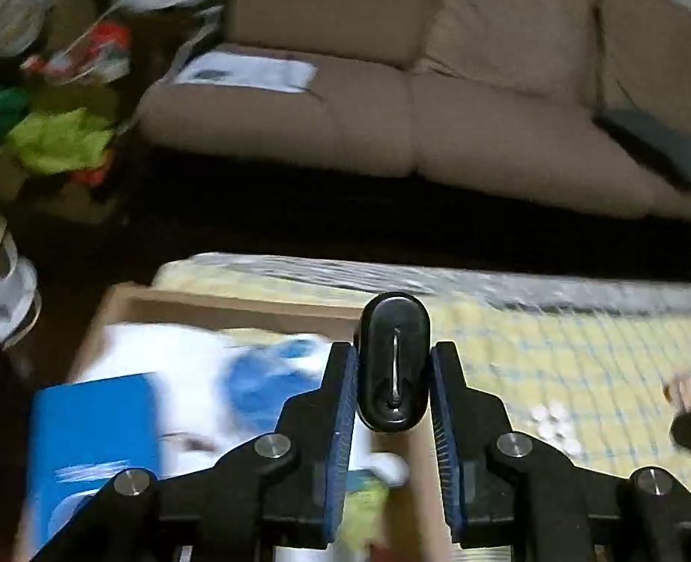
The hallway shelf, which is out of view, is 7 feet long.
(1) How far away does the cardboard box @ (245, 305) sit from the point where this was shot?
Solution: 34.4 centimeters
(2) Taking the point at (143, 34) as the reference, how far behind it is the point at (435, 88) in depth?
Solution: 30.3 centimeters
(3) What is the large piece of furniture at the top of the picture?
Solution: It is a brown sofa with cushions.
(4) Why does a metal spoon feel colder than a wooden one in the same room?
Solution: Metal conducts heat away from your hand faster than wood does.
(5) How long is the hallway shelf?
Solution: 7 feet.
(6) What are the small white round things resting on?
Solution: The yellow checked cloth.
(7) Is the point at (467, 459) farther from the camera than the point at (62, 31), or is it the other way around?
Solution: the point at (62, 31)
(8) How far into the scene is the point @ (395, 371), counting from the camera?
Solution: 11.7 centimeters
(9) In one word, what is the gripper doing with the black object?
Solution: Holding
